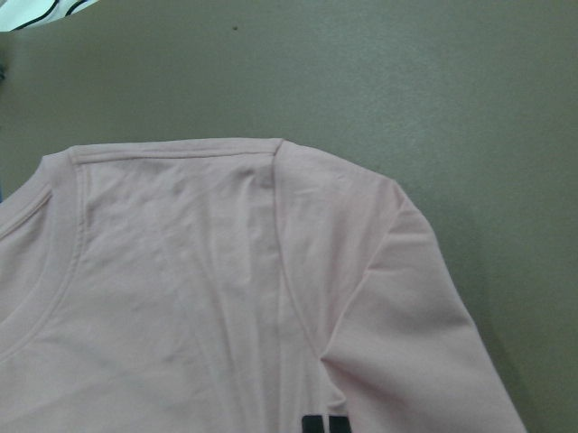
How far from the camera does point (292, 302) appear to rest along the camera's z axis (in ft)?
0.674

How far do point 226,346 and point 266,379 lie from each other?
0.026m

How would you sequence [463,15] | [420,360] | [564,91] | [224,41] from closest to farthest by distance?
[420,360] < [564,91] < [463,15] < [224,41]

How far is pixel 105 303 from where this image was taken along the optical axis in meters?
0.229

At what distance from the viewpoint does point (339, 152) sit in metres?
0.223

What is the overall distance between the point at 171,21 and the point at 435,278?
22.8 centimetres

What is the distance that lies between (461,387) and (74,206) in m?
0.227

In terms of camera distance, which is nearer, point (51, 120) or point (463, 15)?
point (463, 15)

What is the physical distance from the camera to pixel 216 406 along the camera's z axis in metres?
0.201

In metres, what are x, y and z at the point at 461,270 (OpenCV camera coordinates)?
(0.079, 0.025, 0.193)

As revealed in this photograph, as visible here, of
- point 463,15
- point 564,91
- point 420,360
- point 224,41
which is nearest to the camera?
point 420,360

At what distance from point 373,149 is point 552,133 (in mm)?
84

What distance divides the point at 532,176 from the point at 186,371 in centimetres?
19.2

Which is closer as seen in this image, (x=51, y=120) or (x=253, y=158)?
(x=253, y=158)

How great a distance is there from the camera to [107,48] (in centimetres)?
27.9

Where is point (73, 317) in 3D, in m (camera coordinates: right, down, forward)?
(-0.120, 0.057, 0.231)

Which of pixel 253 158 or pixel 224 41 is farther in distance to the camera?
pixel 224 41

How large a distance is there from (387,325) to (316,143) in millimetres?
102

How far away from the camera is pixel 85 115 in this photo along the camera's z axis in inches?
10.56

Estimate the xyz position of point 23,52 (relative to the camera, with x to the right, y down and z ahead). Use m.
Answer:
(-0.187, -0.115, 0.293)

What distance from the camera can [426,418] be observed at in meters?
0.168

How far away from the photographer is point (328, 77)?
9.27 inches

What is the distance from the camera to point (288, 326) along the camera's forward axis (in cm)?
20.3
